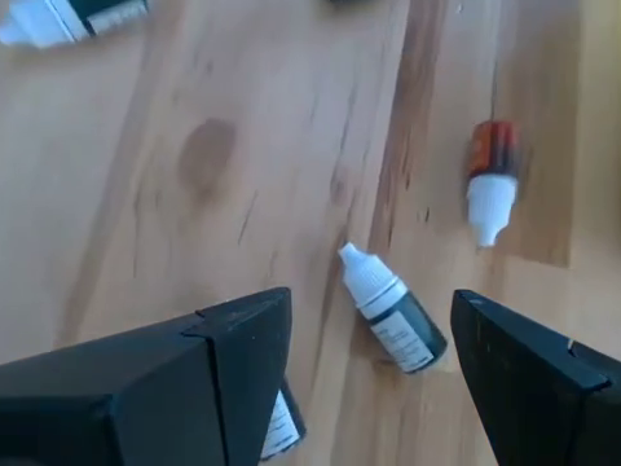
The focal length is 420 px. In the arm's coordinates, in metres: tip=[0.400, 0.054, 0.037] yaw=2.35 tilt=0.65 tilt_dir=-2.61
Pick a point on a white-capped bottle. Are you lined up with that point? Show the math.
White-capped bottle: pixel (405, 330)
Going straight down, the gripper lands at: (345, 317)
Offset right in the picture ≈ 0.017 m
Offset up in the picture ≈ -0.006 m
Picture right, in the arm's axes = (cos(yaw), sin(yaw)) = (cos(2.35), sin(2.35)) = (-0.703, 0.711)
Picture up, in the arm's axes = (-sin(yaw), cos(yaw)) = (-0.711, -0.703)
Move = offset right × picture right + offset up × picture up = 0.017 × (-0.703, 0.711) + (-0.006) × (-0.711, -0.703) = (-0.008, 0.016) m
New position = tip + move = (0.400, 0.054) + (-0.008, 0.016) = (0.392, 0.070) m
Length of the move = √((-0.008)² + 0.016²) = 0.018 m
Lined up (within 0.02 m)? 0.018 < 0.02, so yes
